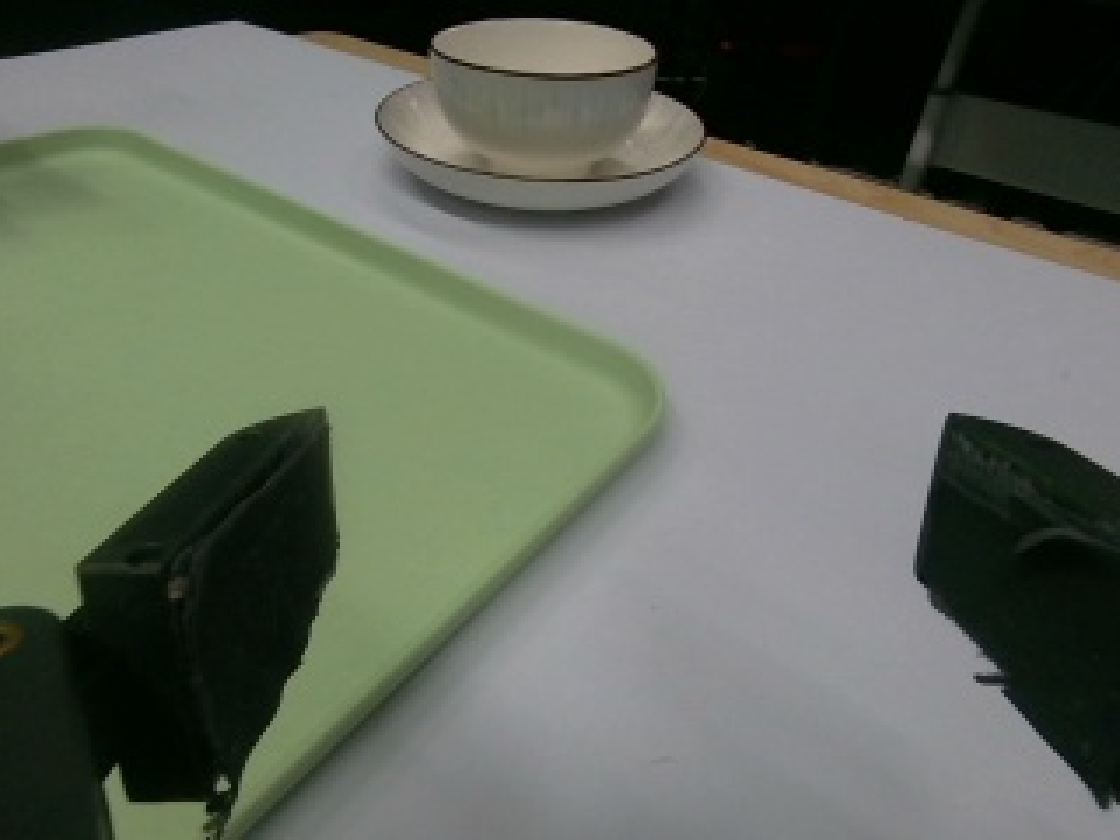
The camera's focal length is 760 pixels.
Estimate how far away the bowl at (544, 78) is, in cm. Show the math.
Actual size ≈ 10.2 cm
Edges: (439, 96), (649, 96)
Size in pixels = 649 - 439 = 210 px
Depth = focal length · actual size / size in pixels = 760 · 10.2 / 210 = 36.9 cm
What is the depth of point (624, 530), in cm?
22.6
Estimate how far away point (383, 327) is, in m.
0.30
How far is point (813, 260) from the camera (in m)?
0.37
